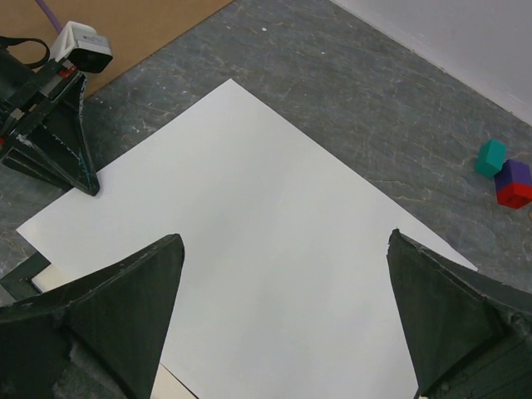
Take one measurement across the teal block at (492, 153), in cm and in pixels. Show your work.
Real size: about 5.4 cm
Opposite edges: (483, 174), (498, 141)
Size in pixels = sqrt((498 - 483)^2 + (174 - 141)^2) = 36 px
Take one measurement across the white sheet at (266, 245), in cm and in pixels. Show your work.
Real size: about 30.7 cm
Opposite edges: (169, 370), (336, 158)
Size in pixels = sqrt((336 - 169)^2 + (370 - 158)^2) = 270 px
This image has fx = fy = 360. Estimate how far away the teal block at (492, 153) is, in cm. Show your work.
Distance = focal length * real size / size in pixels = 360 * 5.4 / 36 = 54.0 cm
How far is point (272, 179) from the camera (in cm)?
43.8
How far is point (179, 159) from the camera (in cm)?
42.3
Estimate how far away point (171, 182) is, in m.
0.41
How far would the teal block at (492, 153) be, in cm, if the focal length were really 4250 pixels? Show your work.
Distance = focal length * real size / size in pixels = 4250 * 5.4 / 36 = 637.5 cm
